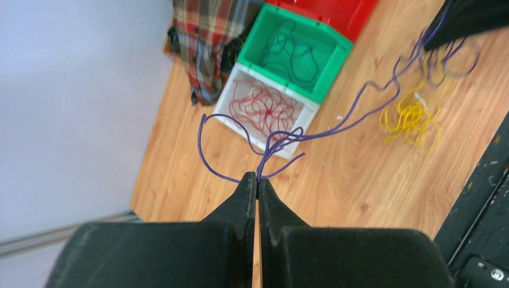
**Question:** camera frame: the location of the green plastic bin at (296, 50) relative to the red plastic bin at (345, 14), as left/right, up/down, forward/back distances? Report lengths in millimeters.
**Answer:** left by 74, then down by 32, then forward by 86

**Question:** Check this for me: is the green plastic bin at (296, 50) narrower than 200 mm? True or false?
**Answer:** true

